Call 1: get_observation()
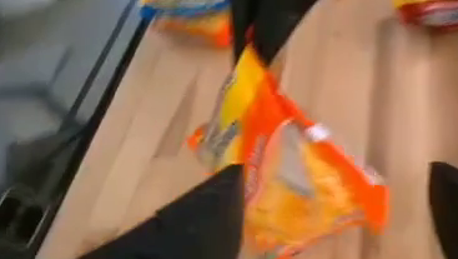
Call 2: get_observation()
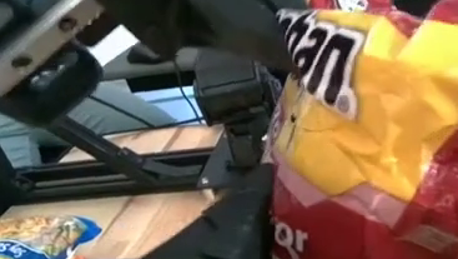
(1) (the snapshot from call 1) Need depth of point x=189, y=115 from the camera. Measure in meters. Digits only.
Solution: 0.420
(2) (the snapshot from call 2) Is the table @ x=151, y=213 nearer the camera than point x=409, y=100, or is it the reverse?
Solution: point x=409, y=100
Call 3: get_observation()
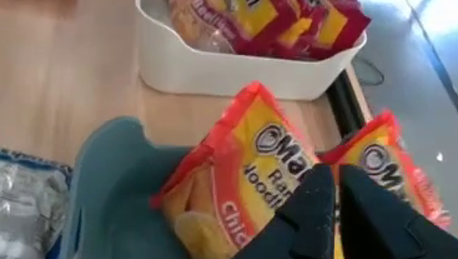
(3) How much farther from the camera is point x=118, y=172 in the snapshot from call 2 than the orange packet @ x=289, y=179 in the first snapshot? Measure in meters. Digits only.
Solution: 0.417
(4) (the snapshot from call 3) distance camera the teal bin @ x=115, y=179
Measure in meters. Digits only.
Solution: 0.272
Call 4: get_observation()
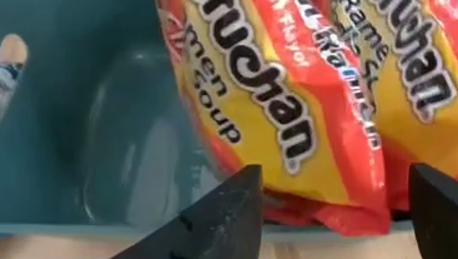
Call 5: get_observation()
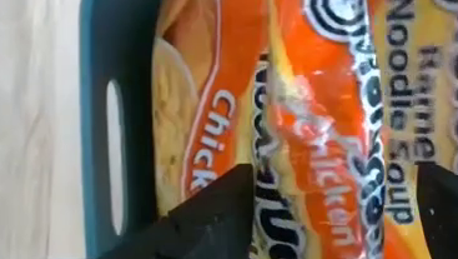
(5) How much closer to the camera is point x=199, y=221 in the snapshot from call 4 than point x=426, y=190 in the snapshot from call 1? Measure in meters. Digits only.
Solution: 0.176
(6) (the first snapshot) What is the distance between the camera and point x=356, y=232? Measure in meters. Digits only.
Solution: 0.262
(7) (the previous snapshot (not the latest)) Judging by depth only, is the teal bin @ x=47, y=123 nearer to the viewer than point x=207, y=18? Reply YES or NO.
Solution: NO
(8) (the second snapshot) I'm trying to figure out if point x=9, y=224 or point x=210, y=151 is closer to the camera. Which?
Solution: point x=9, y=224
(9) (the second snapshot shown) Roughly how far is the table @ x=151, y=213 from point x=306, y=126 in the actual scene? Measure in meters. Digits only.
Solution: 0.478
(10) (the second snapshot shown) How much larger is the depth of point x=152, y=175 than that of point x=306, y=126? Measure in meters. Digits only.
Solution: 0.480
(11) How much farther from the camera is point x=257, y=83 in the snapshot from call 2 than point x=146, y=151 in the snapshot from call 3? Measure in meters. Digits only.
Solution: 0.163
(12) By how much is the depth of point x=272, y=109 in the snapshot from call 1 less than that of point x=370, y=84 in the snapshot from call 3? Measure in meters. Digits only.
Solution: 1.566
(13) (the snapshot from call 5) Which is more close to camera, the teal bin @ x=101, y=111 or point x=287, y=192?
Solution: point x=287, y=192
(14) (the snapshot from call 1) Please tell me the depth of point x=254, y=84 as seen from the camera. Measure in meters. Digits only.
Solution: 0.193
